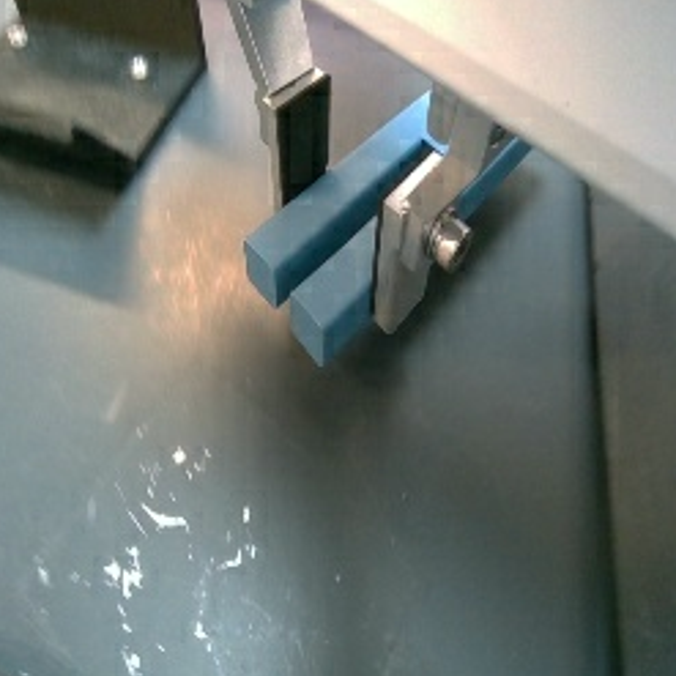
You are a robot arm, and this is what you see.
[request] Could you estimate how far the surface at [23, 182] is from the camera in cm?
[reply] 19.4
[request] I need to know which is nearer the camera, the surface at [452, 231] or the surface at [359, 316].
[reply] surface at [452, 231]
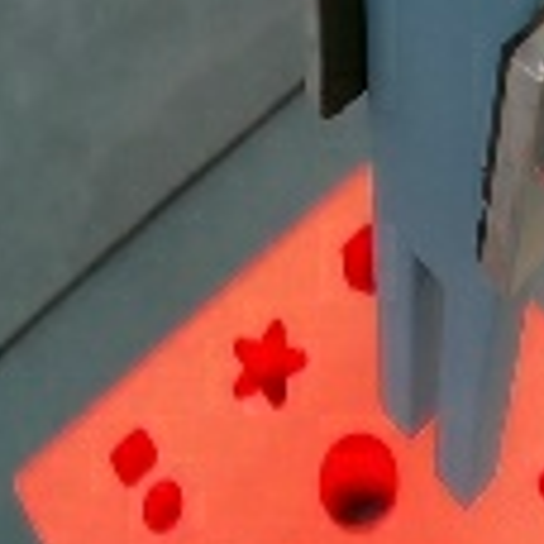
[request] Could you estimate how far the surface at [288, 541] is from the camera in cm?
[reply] 32.3
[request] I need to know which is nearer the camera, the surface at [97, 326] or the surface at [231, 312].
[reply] surface at [231, 312]
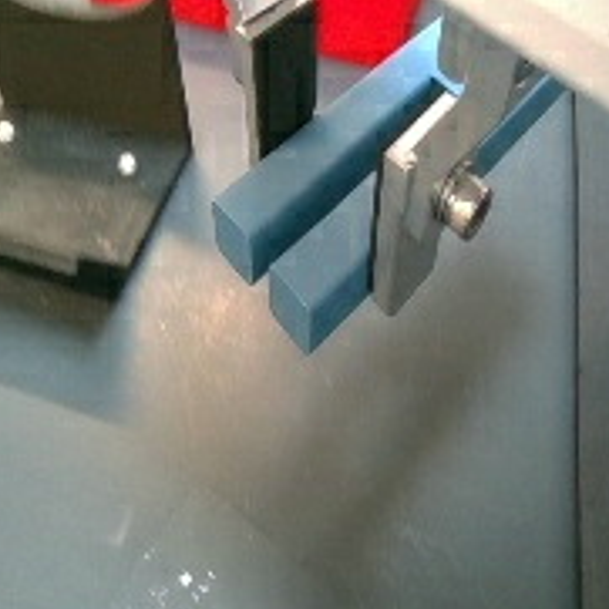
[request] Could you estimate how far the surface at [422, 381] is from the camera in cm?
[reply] 22.4
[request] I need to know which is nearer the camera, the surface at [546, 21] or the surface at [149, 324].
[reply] surface at [546, 21]
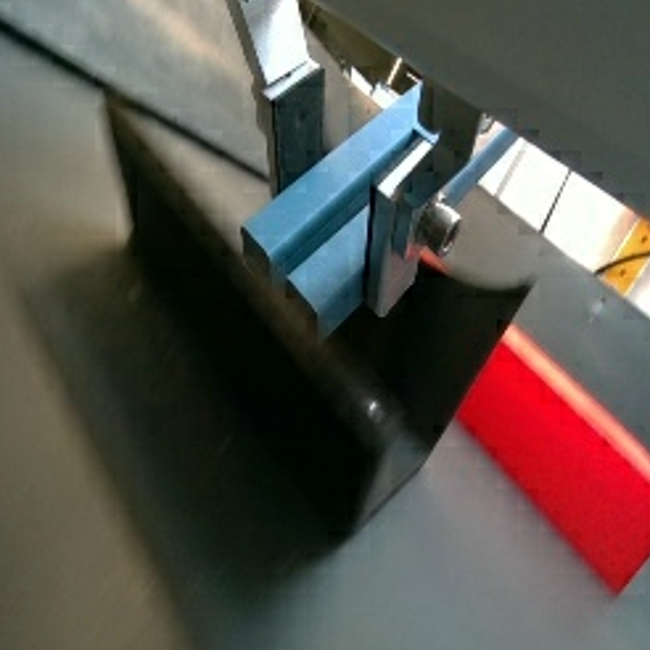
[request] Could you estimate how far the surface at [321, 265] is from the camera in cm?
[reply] 12.8
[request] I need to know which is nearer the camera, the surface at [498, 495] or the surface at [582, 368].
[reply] surface at [498, 495]
